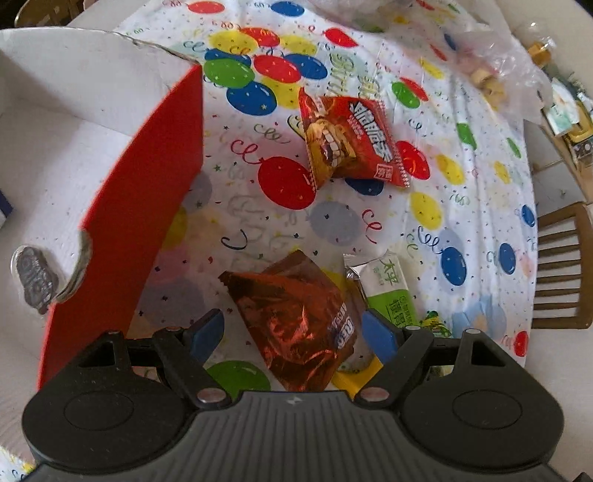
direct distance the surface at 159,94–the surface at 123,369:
14.6 centimeters
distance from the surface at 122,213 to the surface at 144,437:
9.3 centimeters
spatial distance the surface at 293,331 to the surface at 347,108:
18.8 centimeters
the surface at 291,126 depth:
23.4 centimeters
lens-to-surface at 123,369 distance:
6.4 centimeters
